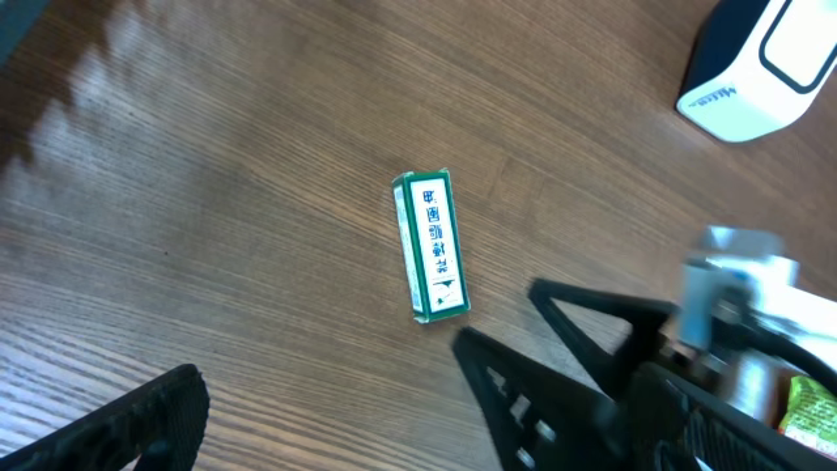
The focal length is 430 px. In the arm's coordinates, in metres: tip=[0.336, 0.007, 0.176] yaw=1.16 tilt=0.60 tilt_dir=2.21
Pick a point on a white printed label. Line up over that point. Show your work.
White printed label: at (432, 207)
Spot straight below the gripper: (323, 303)
Gap right in the image: about 0.063 m
Gap up in the image: about 0.062 m
Image right, in the arm's axes = (cos(yaw), sin(yaw)) = (cos(1.16), sin(1.16)) = (0.399, 0.917)
Image up, in the arm's axes = (-sin(yaw), cos(yaw)) = (-0.917, 0.399)
Move = gap right * image right + gap up * image up = 0.063 * (0.399, 0.917) + 0.062 * (-0.917, 0.399) = (-0.032, 0.083) m
New position = tip + move = (0.336, 0.007) + (-0.032, 0.083) = (0.304, 0.090) m
Distance to move = sqrt((-0.032)^2 + 0.083^2) = 0.089 m
Lined up before moving (within 0.02 m)? 0.089 >= 0.02, so no
